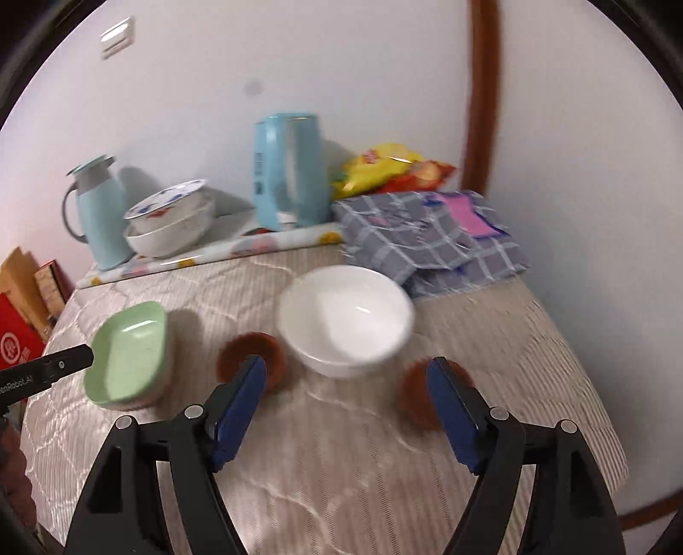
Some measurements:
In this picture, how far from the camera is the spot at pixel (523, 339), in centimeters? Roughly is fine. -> Maybe 27 cm.
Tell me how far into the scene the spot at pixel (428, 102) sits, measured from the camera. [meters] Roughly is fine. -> Its depth is about 0.45 m.
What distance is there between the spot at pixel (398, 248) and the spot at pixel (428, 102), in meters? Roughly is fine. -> It comes to 0.41 m.
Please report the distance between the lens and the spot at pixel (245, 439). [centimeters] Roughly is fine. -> Estimated at 20 cm.
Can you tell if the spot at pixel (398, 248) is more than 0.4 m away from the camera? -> no
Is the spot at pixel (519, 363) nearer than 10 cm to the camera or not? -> no
